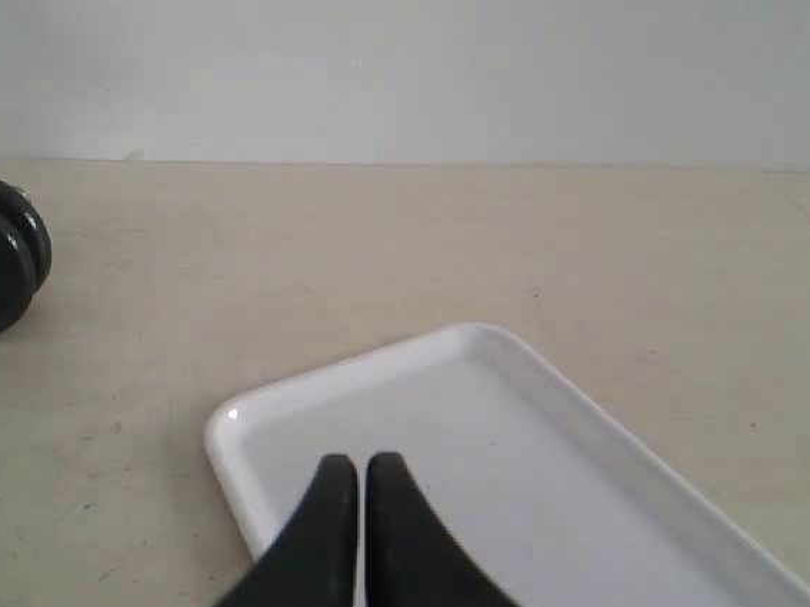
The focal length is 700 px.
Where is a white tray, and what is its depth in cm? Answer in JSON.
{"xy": [575, 517], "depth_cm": 33.4}
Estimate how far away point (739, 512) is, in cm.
33.9
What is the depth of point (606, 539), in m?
0.325
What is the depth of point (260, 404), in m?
0.386
